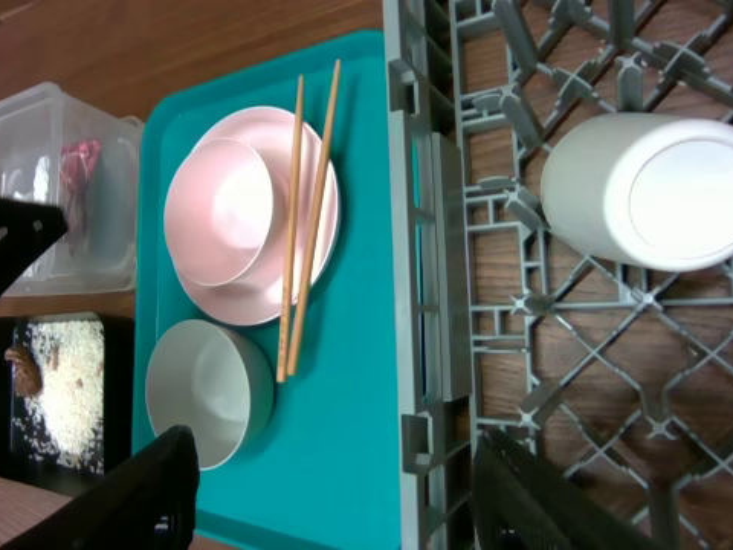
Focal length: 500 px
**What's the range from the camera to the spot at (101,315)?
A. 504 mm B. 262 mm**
A

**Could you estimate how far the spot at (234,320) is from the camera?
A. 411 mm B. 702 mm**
A

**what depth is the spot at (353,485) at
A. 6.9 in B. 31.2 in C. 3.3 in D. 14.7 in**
D

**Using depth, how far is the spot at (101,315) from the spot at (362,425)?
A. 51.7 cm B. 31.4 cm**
B

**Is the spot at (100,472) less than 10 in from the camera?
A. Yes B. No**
B

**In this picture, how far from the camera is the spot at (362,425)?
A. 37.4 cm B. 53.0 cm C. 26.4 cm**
A

